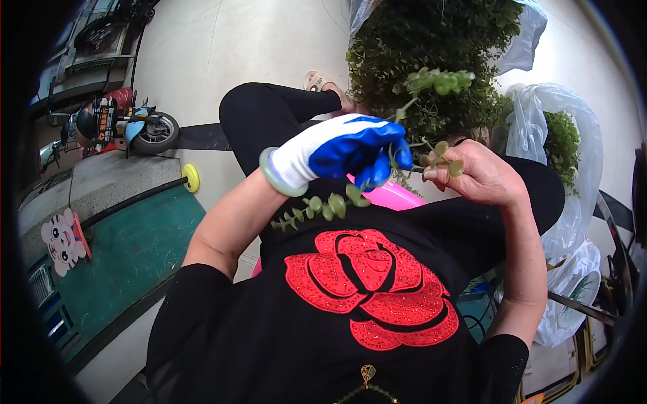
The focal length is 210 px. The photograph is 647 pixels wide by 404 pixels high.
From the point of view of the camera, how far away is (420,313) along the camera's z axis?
6.63 inches

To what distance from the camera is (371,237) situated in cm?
26.9

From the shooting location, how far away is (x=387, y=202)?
444 mm

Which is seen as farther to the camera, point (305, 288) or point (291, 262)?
point (291, 262)

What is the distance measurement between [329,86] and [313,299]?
637 mm

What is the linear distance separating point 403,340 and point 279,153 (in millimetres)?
239

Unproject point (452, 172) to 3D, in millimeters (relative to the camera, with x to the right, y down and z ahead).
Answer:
(121, -26, 186)

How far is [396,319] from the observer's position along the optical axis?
168mm

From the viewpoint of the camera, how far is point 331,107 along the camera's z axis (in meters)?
0.56

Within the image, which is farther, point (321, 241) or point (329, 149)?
point (321, 241)

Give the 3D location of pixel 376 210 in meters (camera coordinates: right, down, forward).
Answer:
(0.069, 0.022, 0.340)

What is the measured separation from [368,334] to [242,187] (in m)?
0.22

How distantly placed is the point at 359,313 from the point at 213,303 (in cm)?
182.9

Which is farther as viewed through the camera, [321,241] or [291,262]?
[321,241]

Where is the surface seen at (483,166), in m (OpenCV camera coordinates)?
(0.152, -0.032, 0.170)

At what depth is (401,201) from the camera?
45.3cm

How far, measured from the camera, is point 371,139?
193 millimetres

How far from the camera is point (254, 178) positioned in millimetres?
238

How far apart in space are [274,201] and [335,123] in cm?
12.5

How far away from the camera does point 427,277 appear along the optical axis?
219mm

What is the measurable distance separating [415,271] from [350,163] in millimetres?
153
